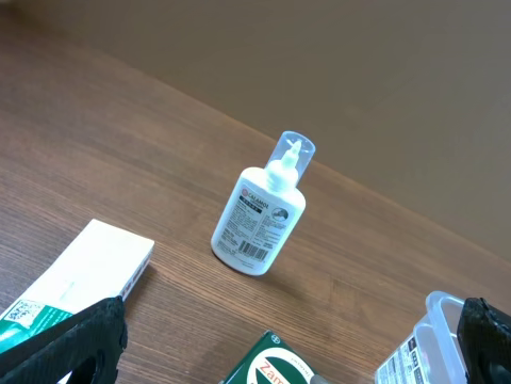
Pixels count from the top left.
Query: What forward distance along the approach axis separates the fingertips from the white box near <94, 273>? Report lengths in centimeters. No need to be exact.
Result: 11 cm.
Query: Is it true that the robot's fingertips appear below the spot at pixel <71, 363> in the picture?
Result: No.
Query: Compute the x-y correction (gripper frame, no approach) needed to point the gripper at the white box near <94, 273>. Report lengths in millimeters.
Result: Left: 136 mm / down: 80 mm.
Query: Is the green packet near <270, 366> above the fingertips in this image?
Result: No.
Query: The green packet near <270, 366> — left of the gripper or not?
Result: Yes.
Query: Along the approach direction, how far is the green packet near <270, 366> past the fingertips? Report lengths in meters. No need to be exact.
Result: 0.09 m.
